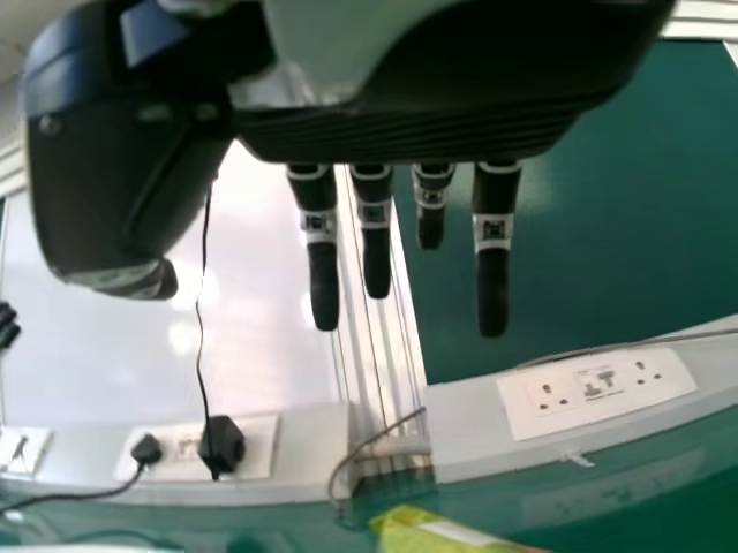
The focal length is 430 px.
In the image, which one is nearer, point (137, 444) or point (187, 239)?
point (137, 444)

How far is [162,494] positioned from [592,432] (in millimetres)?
514

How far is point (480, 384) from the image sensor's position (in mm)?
520

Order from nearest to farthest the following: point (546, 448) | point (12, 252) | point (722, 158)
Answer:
point (546, 448) → point (722, 158) → point (12, 252)

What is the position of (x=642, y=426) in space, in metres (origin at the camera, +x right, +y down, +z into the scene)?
(0.272, 0.163, 0.414)

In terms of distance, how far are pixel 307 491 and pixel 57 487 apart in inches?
16.02

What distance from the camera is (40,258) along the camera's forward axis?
666 millimetres

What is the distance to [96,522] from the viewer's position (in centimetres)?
39.0

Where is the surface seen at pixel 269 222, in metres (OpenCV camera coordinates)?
(-0.187, -0.082, 0.634)

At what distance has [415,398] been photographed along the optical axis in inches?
22.17

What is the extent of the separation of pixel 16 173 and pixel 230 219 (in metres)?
0.568

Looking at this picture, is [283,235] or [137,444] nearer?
[137,444]

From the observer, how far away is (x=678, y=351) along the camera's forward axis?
0.472 metres

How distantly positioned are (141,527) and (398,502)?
294 mm

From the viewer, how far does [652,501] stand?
0.287 m

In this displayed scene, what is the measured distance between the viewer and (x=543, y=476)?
0.392 m

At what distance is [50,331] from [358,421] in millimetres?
585

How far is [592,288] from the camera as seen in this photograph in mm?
548

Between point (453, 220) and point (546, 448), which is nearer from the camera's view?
point (546, 448)

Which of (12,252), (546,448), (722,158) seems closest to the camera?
(546,448)

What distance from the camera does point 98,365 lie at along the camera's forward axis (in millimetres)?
613

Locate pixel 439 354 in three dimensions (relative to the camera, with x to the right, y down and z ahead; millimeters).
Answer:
(62, 103, 570)

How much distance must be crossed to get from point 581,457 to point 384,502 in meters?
0.209
